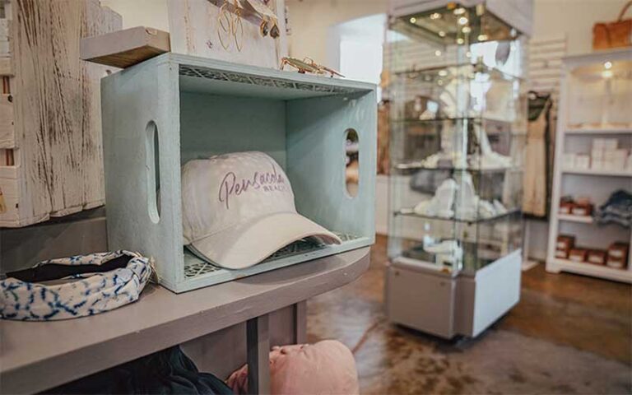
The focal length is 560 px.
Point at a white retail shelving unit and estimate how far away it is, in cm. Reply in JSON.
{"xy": [578, 139], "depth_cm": 437.9}
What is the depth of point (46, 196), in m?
0.84
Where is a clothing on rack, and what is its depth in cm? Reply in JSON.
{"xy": [537, 157], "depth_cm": 447.0}
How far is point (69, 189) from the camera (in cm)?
90.0
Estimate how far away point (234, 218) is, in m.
0.88
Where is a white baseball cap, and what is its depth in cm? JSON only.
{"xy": [241, 209], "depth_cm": 88.8}
